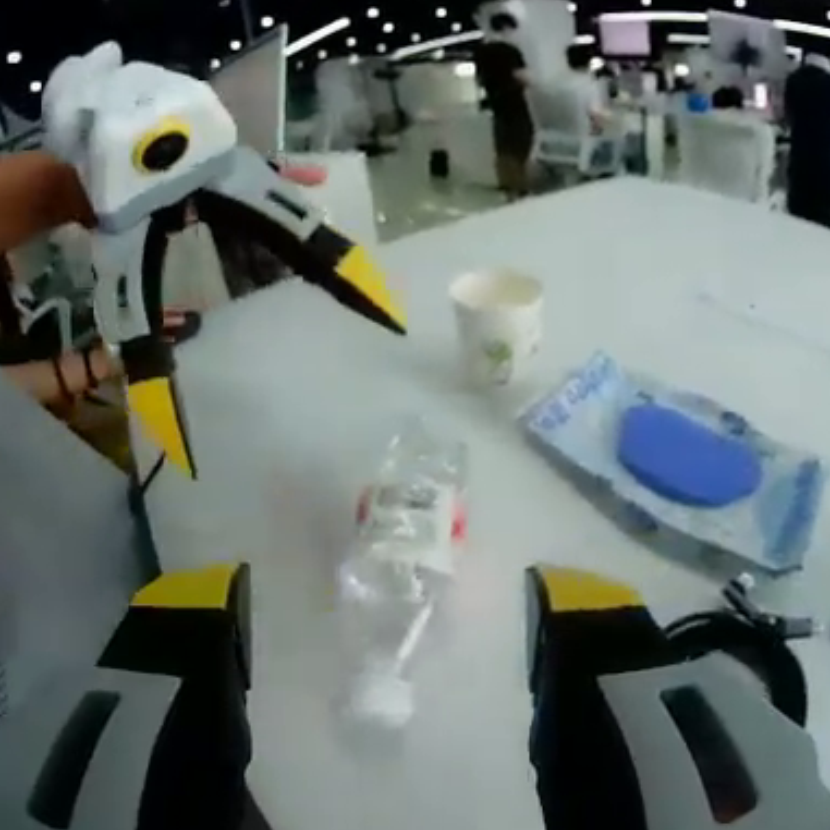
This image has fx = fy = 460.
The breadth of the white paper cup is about 0.060 metres.
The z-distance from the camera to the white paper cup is 0.357 metres.
